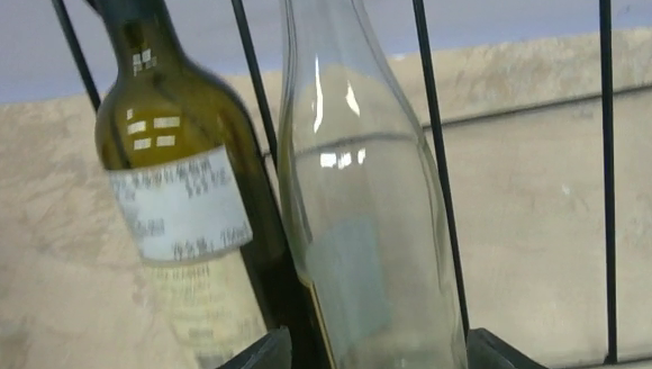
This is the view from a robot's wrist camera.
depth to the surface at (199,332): 24.9 centimeters
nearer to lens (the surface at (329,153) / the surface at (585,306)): the surface at (329,153)
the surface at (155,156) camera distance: 22.4 centimeters
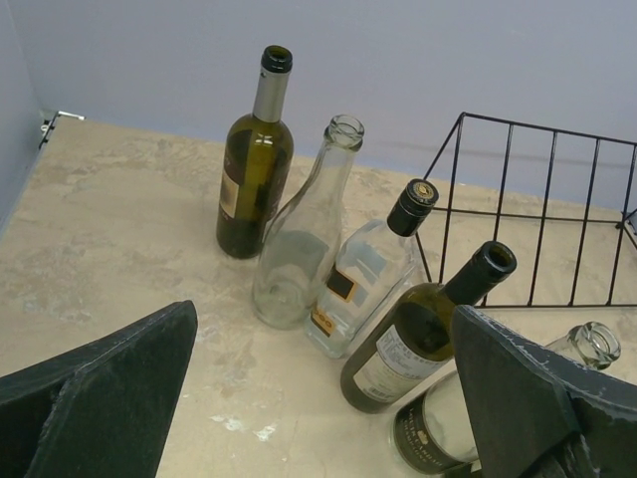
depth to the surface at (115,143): 66.8 centimeters
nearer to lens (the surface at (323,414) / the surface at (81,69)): the surface at (323,414)
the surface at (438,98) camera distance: 69.0 centimeters
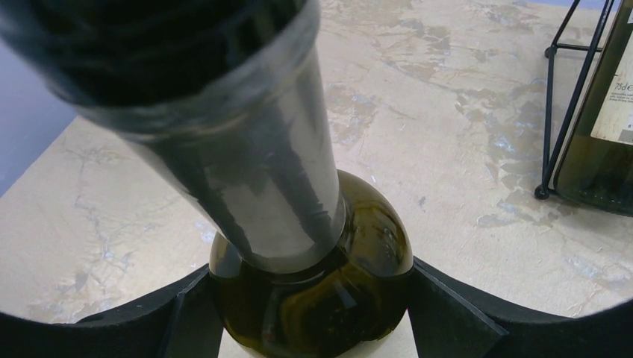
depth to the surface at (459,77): 38.3 centimeters
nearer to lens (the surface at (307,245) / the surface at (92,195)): the surface at (307,245)
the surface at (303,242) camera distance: 8.4 centimeters
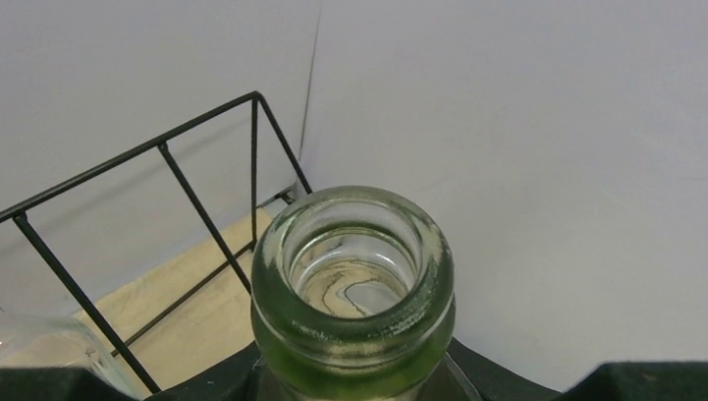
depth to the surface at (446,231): 39.8 centimeters
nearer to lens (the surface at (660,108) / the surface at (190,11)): the surface at (660,108)
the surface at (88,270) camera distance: 38.7 centimeters
